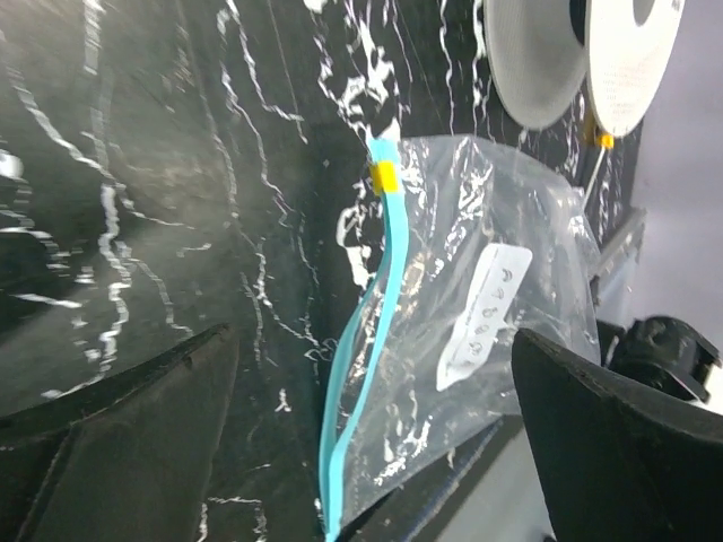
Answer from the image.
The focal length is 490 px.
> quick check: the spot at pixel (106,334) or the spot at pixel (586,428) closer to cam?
The spot at pixel (586,428).
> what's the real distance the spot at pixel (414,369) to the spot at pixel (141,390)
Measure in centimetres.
27.3 centimeters.
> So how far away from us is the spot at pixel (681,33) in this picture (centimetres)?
58.9 centimeters.
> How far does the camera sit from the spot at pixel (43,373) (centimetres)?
16.7 centimeters.
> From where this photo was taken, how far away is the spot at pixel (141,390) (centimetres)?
9.1 centimeters.
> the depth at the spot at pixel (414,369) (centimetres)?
34.9 centimeters.
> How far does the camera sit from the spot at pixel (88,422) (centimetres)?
7.5 centimeters.
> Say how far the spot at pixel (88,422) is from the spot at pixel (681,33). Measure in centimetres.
74.9 centimeters.
